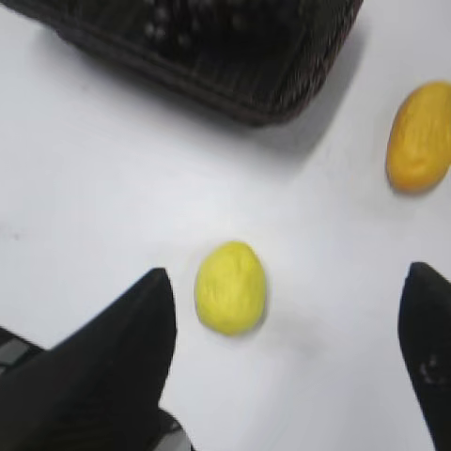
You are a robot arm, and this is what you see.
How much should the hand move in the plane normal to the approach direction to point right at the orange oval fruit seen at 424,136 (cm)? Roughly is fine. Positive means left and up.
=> -13, -4
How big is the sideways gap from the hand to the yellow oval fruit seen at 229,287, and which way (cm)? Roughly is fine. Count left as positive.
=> +5
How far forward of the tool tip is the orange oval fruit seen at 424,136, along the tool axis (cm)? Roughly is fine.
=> 31
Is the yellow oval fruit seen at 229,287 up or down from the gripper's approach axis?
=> down
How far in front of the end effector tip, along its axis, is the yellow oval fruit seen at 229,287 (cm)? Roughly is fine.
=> 22
